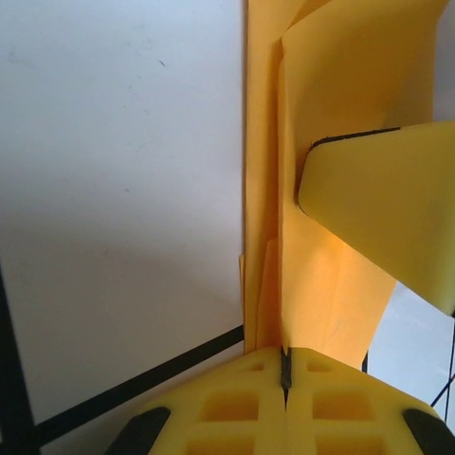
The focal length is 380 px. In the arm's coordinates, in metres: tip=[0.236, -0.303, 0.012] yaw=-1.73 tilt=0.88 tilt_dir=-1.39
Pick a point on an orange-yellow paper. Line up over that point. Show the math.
Orange-yellow paper: at (337, 66)
Where the gripper would land: (273, 360)
Offset right in the image ≈ 0.019 m
Offset up in the image ≈ 0.073 m
Image right, in the arm's axes = (cos(yaw), sin(yaw)) = (cos(-1.73), sin(-1.73)) = (-0.159, -0.987)
Image up, in the arm's axes = (-sin(yaw), cos(yaw)) = (0.987, -0.159)
Move = offset right × image right + offset up × image up = 0.019 × (-0.159, -0.987) + 0.073 × (0.987, -0.159) = (0.069, -0.030) m
Goal = tip + move = (0.236, -0.303) + (0.069, -0.030) = (0.305, -0.333) m
Distance to move = √(0.069² + (-0.030)²) = 0.075 m
Already lined up (within 0.02 m)? 0.075 ≥ 0.02, so no
